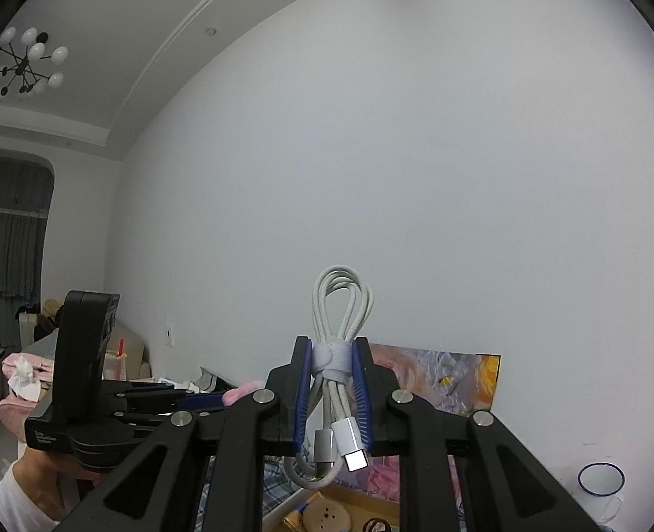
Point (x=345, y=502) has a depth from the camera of 33.6 centimeters.
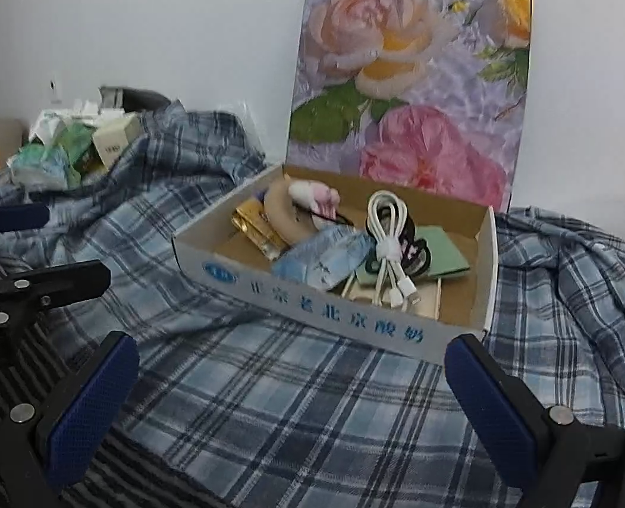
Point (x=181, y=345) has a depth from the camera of 23.7 centimeters.
